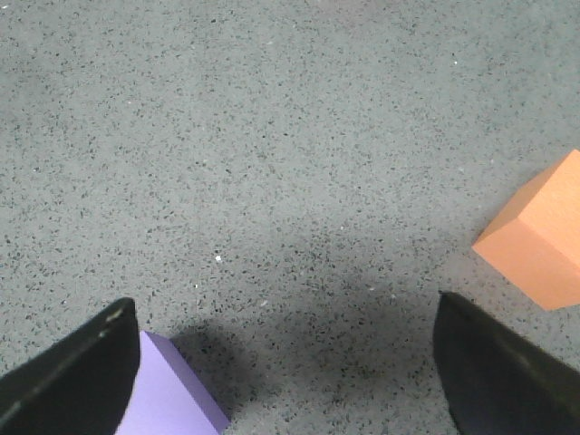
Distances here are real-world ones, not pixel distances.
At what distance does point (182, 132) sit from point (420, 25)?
0.689 feet

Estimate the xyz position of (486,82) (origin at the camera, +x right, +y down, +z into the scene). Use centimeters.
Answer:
(15.3, -9.6, 34.7)

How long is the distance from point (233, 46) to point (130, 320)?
0.281m

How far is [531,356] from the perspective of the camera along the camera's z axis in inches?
3.32

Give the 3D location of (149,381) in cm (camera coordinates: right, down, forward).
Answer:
(-6.2, 7.8, 20.3)

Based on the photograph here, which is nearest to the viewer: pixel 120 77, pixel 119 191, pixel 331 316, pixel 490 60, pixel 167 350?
pixel 167 350

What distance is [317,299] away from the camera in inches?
11.05

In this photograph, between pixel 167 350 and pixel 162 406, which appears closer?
pixel 162 406

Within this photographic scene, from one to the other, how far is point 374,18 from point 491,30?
0.313 feet

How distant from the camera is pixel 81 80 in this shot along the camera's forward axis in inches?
12.90

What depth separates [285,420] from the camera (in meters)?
0.256

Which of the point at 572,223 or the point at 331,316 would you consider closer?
the point at 572,223

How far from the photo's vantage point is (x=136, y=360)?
11.3 cm

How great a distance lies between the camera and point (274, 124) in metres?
0.323

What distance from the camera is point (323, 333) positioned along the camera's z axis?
274 millimetres

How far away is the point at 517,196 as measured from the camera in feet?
0.954

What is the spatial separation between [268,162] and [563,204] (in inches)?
7.04

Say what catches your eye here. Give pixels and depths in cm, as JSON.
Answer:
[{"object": "lilac foam cube", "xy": [172, 394], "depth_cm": 20.2}, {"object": "orange foam cube", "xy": [545, 241], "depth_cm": 23.7}]
